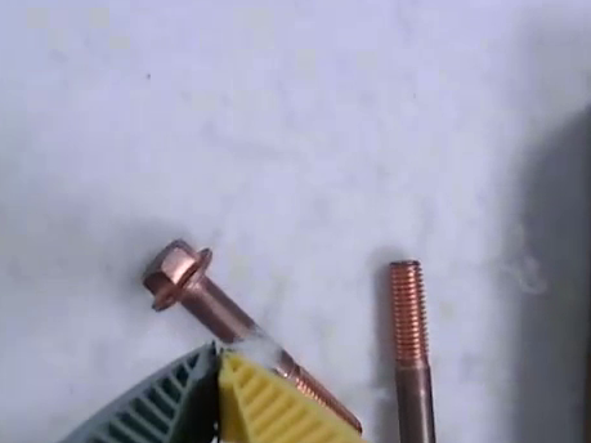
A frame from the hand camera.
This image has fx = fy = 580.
Q: From this vantage point, how far off is the copper bolt @ [187, 285]?
A: 14.2 cm
Q: camera to the point at [90, 68] distance pls
A: 14.4 cm
Q: Please determine whether the point at [558, 398] is closer to the camera than the point at [259, 49]. Answer yes or no.
A: no
Q: Give an estimate of the distance between the point at [90, 68] and the point at [70, 260].
A: 4.9 cm
Q: Quick one: depth of the point at [12, 372]?
A: 14.4 cm
Q: Find the real distance, not the image one, between the copper bolt @ [187, 285] and the point at [323, 292].
A: 4.0 cm
Q: quick q: the point at [37, 301] under 20 cm from the cam? Answer yes or no.
A: yes
Q: What's the camera depth reading for the point at [70, 260]?
A: 14.6 cm
